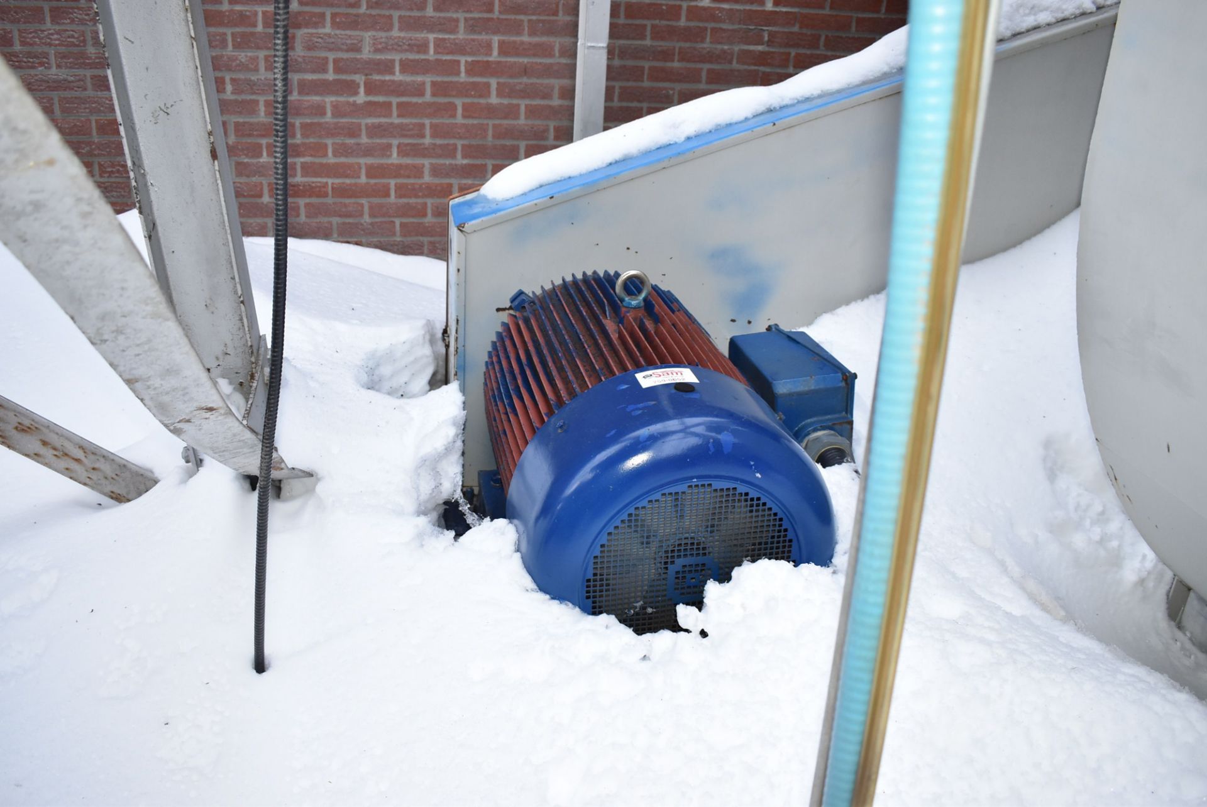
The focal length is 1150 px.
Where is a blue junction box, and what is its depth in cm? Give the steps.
Position in the image: (799, 385)
Edges: (750, 333), (852, 457)
Span in pixels = √((852 − 750)² + (457 − 333)²) = 161 px
True span ≈ 37.9 cm
Distance from the camera = focal length × true span ÷ span in pixels = 1150 × 37.9 ÷ 161 = 270.7 cm
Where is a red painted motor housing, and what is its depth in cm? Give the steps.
Position in the image: (582, 351)
Edges: (488, 395), (681, 303)
Span in pixels = √((681 − 488)² + (395 − 303)²) = 214 px
True span ≈ 47.9 cm
Distance from the camera = focal length × true span ÷ span in pixels = 1150 × 47.9 ÷ 214 = 257.4 cm
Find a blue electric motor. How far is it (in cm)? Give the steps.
Position in the image: (642, 454)
Edges: (512, 298), (794, 562)
Span in pixels = √((794 − 512)² + (562 − 298)²) = 386 px
True span ≈ 75.9 cm
Distance from the camera = focal length × true span ÷ span in pixels = 1150 × 75.9 ÷ 386 = 226.1 cm
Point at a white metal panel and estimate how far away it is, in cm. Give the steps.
Position in the image: (781, 208)
Edges: (452, 309), (1095, 106)
Span in pixels = √((1095 − 452)² + (309 − 106)²) = 674 px
True span ≈ 177.2 cm
Distance from the camera = focal length × true span ÷ span in pixels = 1150 × 177.2 ÷ 674 = 302.3 cm
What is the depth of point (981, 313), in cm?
312.2
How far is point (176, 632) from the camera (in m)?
2.208
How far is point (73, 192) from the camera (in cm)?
169.1
